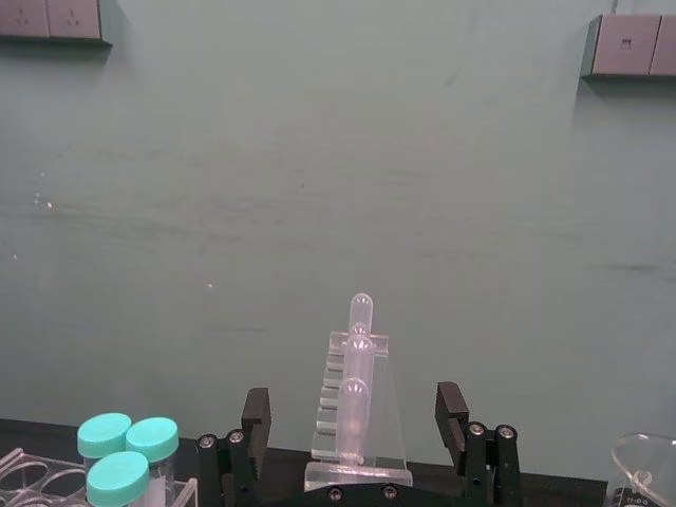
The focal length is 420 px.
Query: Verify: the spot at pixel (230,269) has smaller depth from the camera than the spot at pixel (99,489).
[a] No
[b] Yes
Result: [a]
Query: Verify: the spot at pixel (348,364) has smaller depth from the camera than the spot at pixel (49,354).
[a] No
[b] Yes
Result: [b]
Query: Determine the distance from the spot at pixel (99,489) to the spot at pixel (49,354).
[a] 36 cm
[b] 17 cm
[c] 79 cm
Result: [c]
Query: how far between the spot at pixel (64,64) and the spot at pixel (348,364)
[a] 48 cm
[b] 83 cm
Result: [b]
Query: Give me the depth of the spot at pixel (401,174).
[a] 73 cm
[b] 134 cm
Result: [a]
